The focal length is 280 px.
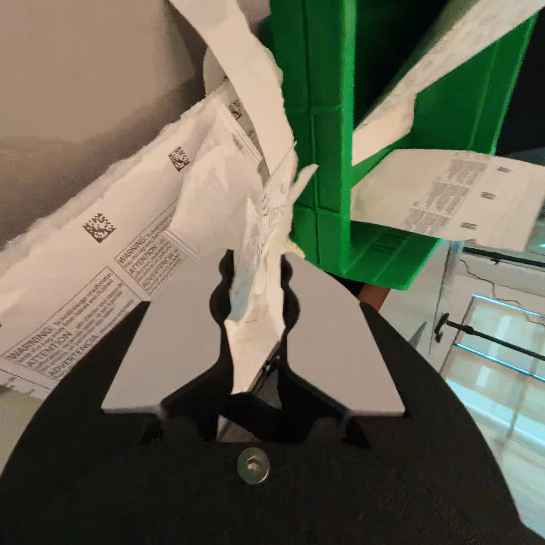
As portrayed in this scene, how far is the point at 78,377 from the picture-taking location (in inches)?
2.57

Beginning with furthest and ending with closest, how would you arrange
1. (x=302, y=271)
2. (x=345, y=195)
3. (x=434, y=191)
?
(x=434, y=191)
(x=345, y=195)
(x=302, y=271)

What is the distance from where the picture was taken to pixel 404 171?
0.33m

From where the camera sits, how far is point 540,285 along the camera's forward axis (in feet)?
10.65

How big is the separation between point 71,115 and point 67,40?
3.1cm

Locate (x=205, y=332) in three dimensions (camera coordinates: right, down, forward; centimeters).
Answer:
(-2.0, 1.8, 8.0)

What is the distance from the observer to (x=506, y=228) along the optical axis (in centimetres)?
24.8

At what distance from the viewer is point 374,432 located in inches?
2.33

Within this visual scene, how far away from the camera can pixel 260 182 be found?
170 millimetres

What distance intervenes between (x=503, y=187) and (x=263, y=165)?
26.6 centimetres

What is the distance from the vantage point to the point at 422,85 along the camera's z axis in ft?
0.81

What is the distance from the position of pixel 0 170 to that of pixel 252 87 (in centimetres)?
13.5

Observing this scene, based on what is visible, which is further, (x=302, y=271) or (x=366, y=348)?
(x=302, y=271)

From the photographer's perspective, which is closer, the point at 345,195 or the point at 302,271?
the point at 302,271

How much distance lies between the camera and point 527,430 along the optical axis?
9.399 feet

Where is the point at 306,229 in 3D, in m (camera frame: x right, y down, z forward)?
(0.029, -0.039, 0.251)

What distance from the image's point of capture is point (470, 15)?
0.624 ft

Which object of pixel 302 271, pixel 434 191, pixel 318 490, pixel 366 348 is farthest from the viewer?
pixel 434 191

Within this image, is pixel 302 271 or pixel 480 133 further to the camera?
pixel 480 133

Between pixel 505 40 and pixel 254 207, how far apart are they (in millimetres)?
365

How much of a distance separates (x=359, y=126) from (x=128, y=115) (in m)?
0.20

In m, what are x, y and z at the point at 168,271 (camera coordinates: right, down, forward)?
(-0.060, -0.001, 0.154)
